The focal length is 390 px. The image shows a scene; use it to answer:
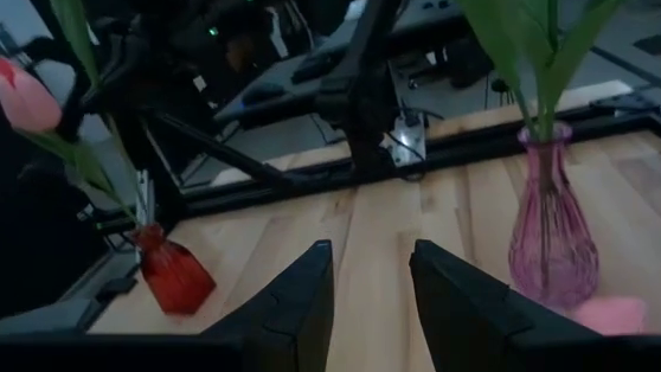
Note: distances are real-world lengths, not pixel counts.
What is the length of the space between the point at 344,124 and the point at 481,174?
20.1 centimetres

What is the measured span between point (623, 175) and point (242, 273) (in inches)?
18.19

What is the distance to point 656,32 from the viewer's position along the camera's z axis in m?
2.895

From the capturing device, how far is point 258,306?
66 mm

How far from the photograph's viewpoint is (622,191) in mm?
394

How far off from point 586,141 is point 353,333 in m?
0.399

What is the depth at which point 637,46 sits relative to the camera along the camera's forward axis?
9.178 ft

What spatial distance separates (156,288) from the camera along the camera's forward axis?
444 mm

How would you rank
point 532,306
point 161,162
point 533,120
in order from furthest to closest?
point 161,162, point 533,120, point 532,306

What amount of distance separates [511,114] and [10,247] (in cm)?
241.0

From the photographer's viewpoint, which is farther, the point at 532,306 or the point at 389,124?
the point at 389,124

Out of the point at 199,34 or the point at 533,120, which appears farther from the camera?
the point at 199,34

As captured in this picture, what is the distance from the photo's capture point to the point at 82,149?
305 millimetres

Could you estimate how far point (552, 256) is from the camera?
0.292m

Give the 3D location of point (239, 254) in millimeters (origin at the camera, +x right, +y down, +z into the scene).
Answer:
(-125, 94, 533)

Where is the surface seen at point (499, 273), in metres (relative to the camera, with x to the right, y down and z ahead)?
(0.160, 0.082, 0.357)

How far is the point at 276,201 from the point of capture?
632 millimetres

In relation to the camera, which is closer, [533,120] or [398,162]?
[533,120]

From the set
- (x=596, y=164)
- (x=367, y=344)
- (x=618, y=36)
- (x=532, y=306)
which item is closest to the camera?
(x=532, y=306)

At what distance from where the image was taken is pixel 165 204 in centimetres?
66.3

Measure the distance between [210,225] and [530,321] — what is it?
2.048ft

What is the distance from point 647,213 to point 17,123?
1.718 ft

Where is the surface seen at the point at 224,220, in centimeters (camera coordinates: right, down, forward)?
(-17.4, 5.8, 63.6)
